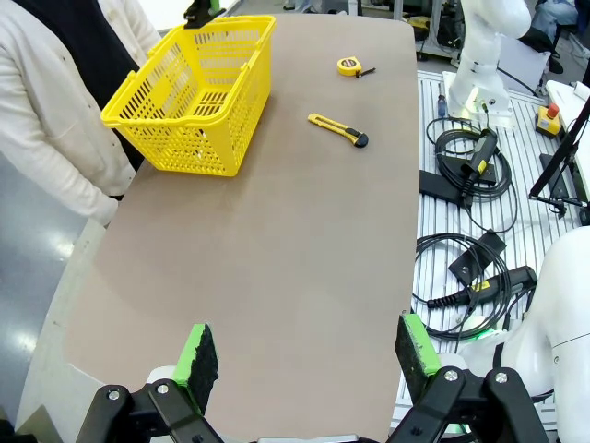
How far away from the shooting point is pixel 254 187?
2.070ft

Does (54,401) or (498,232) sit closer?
(498,232)

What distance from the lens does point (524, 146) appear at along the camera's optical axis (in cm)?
80.1

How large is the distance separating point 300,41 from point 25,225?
2259 mm

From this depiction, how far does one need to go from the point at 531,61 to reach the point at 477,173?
1654mm

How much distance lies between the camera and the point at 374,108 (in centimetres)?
71.2

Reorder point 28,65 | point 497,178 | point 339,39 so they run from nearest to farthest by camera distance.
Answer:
1. point 28,65
2. point 497,178
3. point 339,39

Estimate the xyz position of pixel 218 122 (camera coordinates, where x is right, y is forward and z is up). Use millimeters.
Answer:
(-111, 472, 151)

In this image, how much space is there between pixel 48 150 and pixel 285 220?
0.503m

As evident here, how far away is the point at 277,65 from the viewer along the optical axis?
832 mm

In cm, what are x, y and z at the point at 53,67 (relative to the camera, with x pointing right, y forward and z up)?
(-45.1, 46.1, 29.5)

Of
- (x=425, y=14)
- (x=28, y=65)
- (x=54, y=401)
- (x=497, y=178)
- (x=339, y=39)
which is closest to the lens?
(x=28, y=65)

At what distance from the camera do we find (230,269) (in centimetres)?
55.2

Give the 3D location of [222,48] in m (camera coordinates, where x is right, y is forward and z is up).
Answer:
(-0.166, 0.696, 0.412)

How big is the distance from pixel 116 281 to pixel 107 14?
571 millimetres

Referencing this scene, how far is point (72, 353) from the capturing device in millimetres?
495

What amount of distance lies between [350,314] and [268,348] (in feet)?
0.445

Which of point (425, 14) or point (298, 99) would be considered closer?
point (298, 99)

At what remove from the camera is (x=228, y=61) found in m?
0.725

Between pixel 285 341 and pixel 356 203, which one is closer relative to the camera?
pixel 285 341

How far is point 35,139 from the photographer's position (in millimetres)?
500

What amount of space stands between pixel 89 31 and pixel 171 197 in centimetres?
40.4

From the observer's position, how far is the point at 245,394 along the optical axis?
447mm
